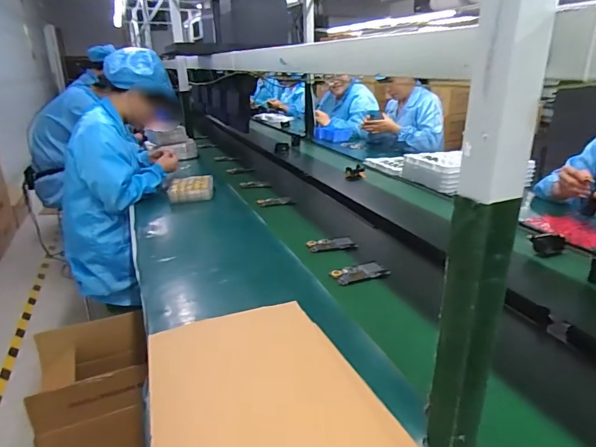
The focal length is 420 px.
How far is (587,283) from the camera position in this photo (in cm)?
87.6

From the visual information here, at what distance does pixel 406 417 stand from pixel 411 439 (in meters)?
0.035

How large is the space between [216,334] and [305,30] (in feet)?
6.453

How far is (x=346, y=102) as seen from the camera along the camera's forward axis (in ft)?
8.581

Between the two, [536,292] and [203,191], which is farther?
[203,191]

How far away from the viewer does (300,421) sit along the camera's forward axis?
0.544 meters

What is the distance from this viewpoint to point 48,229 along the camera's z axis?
244.0 cm

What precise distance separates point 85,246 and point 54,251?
124.0 centimetres

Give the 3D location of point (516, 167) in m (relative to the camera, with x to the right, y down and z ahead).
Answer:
(0.187, -0.048, 0.359)

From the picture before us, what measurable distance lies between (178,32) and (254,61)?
1.047m

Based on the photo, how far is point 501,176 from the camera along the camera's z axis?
35.5cm

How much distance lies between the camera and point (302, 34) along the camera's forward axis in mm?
2216

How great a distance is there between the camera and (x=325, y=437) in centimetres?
52.7

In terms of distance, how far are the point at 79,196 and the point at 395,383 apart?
121.7 cm

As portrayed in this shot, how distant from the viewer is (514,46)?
318mm

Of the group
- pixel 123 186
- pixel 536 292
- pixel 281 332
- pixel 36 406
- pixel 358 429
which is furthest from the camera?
pixel 123 186

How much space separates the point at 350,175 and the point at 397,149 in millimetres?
663

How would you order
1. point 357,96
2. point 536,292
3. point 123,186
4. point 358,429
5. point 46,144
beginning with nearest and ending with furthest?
point 358,429 < point 536,292 < point 123,186 < point 46,144 < point 357,96

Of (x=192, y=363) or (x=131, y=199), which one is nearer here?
(x=192, y=363)

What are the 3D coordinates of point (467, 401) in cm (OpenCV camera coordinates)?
(17.7, 18.5, 43.8)

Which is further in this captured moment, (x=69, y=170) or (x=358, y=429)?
(x=69, y=170)

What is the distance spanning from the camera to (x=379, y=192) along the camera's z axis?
1563mm

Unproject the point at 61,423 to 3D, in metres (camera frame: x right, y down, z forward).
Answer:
(-0.652, 0.553, 1.160)
